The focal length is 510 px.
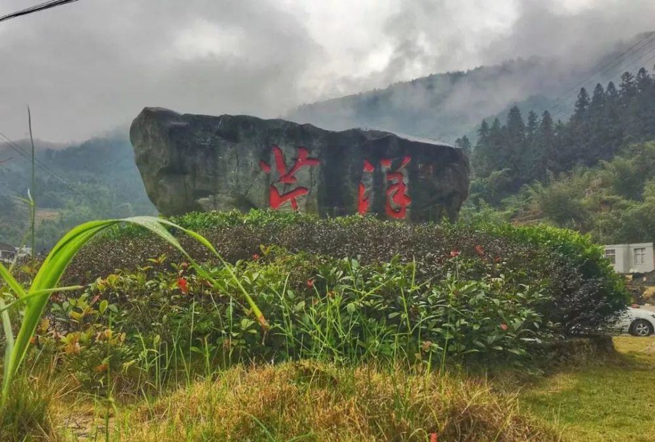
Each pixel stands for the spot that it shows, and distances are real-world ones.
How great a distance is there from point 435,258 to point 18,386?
346 cm

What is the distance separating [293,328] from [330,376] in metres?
0.92

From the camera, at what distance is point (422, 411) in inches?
64.7

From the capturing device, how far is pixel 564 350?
12.6 feet

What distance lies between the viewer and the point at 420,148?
11336 mm

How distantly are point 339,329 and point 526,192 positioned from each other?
30.6 meters

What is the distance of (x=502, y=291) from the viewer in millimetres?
3609

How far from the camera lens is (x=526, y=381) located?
10.5 ft

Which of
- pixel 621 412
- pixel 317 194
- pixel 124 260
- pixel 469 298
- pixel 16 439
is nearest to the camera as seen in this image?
pixel 16 439

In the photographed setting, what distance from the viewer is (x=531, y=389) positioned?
3.06 metres

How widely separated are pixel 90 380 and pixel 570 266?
4405mm

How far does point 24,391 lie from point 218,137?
946 cm

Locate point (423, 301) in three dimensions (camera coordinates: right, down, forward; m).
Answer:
(0.61, 0.51, 3.25)

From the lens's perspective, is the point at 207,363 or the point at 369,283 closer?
the point at 207,363

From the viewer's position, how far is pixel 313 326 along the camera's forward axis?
2.68 metres

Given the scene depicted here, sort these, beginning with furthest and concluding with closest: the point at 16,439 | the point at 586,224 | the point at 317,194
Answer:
1. the point at 586,224
2. the point at 317,194
3. the point at 16,439

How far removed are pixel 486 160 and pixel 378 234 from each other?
104ft

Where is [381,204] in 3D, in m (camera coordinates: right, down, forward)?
(1.13, -0.34, 10.73)

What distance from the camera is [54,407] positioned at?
1729mm

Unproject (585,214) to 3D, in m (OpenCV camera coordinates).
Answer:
(11.99, -0.30, 23.94)

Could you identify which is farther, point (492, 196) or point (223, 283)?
point (492, 196)

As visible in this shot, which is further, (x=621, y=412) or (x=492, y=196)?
(x=492, y=196)

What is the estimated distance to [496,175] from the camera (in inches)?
1259
